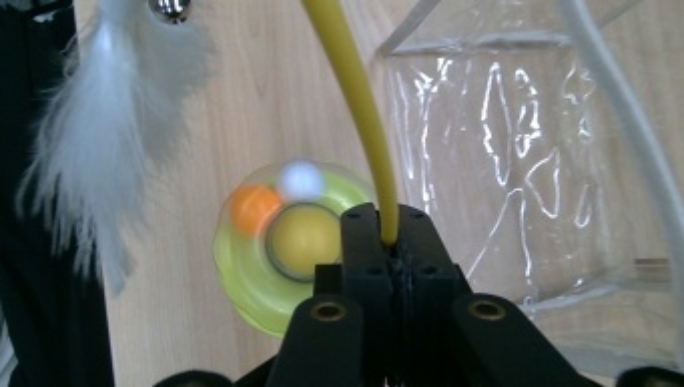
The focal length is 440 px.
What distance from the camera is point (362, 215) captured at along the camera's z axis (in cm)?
12.3

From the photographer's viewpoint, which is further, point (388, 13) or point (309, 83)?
point (388, 13)

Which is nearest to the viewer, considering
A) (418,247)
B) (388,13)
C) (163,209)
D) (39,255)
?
(418,247)

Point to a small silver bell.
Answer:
(169, 1)

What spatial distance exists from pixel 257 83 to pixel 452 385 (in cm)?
30.4

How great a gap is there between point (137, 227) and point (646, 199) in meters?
0.454

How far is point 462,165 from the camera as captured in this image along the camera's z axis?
1.225ft

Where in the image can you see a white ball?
(299,179)

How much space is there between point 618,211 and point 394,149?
0.229 metres

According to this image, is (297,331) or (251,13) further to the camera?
(251,13)

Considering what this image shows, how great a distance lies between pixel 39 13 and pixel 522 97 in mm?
456

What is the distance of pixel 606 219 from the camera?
0.402 metres

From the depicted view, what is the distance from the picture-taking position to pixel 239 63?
1.119 ft

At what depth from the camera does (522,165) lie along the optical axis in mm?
388

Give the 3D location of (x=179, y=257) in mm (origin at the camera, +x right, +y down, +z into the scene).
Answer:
(-115, 46, 309)

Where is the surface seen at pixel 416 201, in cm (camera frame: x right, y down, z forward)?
(6.1, 0.7, 35.9)

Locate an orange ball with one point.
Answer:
(253,209)

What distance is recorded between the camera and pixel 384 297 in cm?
8.1

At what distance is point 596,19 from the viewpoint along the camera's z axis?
43.3cm

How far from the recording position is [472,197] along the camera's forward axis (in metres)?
0.371
